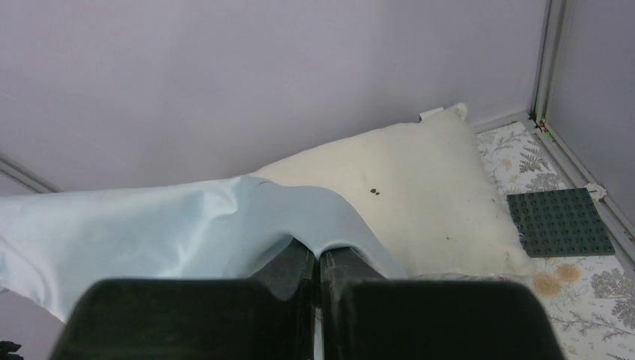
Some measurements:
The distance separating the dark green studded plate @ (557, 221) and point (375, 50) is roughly 448 mm.
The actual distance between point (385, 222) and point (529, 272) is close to 224 mm.
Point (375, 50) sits 617 mm from the camera.
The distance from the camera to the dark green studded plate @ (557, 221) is 557 mm.
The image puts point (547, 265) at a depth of 532 mm.
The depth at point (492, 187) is 542 mm.
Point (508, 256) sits 478 mm from the camera.
